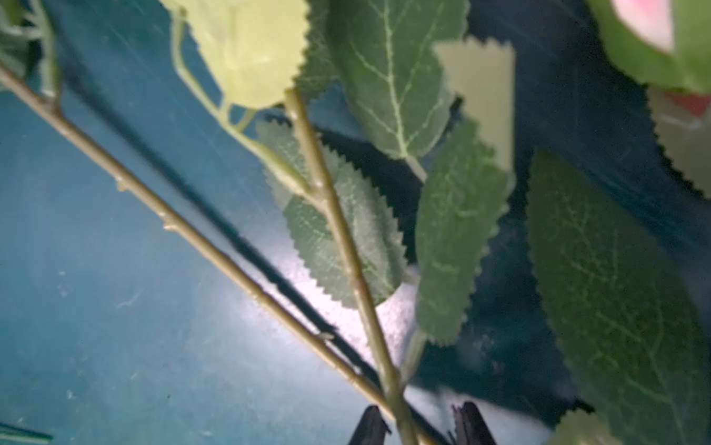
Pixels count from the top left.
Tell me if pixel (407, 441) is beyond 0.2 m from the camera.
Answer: nope
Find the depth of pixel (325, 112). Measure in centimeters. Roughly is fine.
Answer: 10 cm
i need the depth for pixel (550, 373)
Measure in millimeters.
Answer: 88 mm
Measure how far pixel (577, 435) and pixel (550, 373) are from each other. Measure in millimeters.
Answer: 16 mm
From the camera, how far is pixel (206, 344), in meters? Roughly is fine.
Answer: 0.13 m
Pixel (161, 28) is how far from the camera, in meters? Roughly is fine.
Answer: 0.11 m
